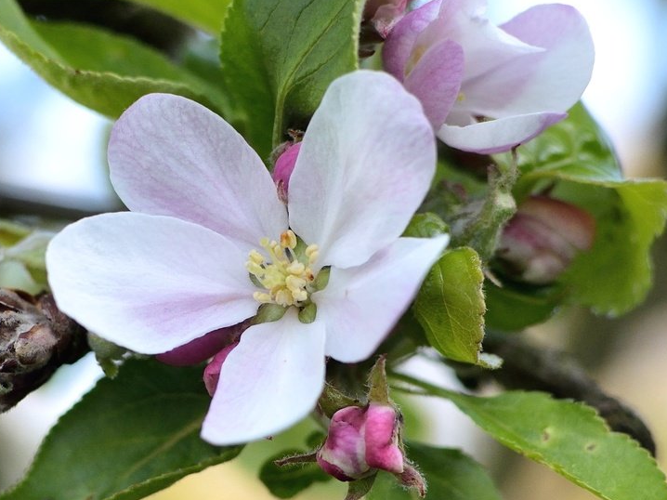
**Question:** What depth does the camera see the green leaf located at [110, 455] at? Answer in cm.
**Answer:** Its depth is about 17.5 cm.

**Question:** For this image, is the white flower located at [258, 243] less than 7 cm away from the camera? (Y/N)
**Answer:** N

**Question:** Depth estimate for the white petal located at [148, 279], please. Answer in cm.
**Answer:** I'd say 15.4 cm.

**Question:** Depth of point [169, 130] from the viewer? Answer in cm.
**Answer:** It's 15.5 cm away.

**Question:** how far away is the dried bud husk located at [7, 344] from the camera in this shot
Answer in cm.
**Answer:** It's roughly 16.0 cm from the lens.

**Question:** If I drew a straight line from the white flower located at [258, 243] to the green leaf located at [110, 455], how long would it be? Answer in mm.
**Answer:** Straight line: 33 mm.

